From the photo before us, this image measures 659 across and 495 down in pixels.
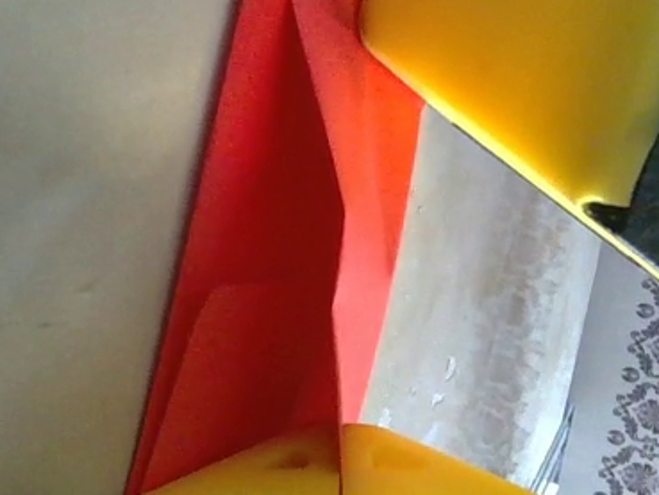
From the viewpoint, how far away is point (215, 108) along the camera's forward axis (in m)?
0.072

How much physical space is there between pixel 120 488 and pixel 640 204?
6.0 cm

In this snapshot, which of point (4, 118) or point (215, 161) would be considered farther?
point (215, 161)

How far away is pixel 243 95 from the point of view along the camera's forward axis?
2.88 inches

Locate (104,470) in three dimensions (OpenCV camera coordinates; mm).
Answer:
(-22, 22, 70)

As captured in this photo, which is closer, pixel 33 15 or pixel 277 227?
pixel 33 15

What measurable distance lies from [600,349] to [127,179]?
25.24 inches

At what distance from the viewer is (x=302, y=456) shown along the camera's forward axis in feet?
0.272

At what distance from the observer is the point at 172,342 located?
7.4 cm

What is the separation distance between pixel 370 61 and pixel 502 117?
2.3 cm

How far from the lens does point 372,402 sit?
138 mm

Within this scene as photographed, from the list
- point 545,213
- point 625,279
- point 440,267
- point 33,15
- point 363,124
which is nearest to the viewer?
point 33,15

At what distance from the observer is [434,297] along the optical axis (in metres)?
0.161

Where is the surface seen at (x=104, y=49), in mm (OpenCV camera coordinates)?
(-18, -16, 57)

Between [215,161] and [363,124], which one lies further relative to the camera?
[363,124]

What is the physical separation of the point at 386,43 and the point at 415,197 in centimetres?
5.4

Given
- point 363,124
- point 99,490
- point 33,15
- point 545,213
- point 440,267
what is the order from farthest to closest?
point 545,213 → point 440,267 → point 363,124 → point 99,490 → point 33,15

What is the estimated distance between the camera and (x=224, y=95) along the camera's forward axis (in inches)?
2.80

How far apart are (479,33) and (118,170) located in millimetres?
41

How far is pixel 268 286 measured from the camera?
0.276 ft

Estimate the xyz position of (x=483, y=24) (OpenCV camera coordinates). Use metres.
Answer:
(0.017, -0.024, 0.075)

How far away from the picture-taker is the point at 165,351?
0.240ft

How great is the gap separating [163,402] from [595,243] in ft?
1.607
